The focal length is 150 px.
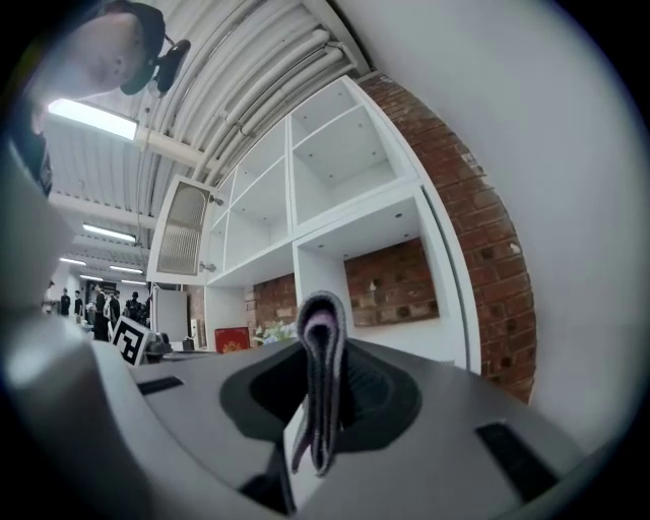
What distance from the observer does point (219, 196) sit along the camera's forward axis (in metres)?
0.864

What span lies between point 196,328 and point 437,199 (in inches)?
82.56

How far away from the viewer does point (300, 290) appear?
1.042 ft

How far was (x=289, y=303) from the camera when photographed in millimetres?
745

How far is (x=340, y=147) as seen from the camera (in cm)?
44.6

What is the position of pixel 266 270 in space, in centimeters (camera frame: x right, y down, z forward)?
(-24.0, 4.1, 57.7)

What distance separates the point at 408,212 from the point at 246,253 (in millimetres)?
666

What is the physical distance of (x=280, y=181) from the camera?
21.71 inches

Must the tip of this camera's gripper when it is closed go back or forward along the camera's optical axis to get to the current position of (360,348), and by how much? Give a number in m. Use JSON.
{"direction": "back", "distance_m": 0.022}

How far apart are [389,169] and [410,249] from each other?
30.7 centimetres

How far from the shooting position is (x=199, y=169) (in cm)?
117.5

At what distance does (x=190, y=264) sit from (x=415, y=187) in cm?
98.1

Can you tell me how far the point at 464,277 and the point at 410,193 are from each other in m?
0.152

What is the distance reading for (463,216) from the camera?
0.402 m

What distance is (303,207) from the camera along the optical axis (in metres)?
0.394

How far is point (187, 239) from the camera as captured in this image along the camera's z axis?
66.1cm

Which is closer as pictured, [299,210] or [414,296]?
[299,210]

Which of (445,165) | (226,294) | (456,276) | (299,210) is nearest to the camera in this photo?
(456,276)

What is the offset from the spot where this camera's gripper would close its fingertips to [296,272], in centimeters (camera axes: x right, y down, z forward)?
(-6.3, -2.6, 22.6)

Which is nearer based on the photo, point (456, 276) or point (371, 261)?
point (456, 276)

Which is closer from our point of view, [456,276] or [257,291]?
[456,276]

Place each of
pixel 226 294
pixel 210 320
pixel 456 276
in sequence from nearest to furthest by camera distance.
pixel 456 276 < pixel 210 320 < pixel 226 294

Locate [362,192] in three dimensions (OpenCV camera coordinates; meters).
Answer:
(0.131, -0.258, 0.544)

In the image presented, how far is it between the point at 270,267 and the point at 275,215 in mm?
348

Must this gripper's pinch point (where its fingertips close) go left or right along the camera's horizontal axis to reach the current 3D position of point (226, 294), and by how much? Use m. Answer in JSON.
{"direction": "left", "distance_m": 0.574}

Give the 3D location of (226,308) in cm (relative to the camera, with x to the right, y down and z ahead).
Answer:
(-57.2, 27.3, 75.7)

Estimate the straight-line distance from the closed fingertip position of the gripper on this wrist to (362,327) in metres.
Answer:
0.494
